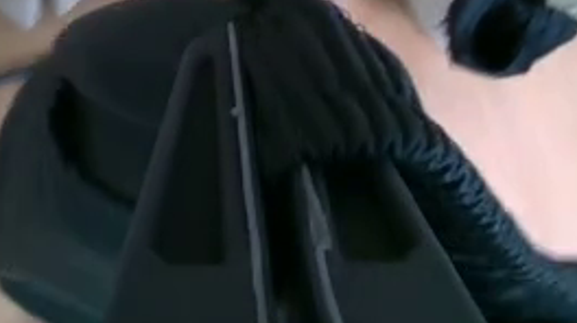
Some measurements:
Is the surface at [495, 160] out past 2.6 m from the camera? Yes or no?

no

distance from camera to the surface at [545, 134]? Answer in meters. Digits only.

1.50

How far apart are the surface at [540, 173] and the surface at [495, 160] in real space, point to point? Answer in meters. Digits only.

0.10

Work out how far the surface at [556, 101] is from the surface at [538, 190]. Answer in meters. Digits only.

0.20

